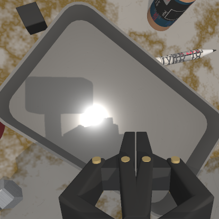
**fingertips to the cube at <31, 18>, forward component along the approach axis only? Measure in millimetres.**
about 137 mm

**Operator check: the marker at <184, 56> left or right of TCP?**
right

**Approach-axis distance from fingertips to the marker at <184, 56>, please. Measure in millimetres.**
about 184 mm

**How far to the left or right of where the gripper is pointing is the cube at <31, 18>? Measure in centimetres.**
left: 12.5 cm

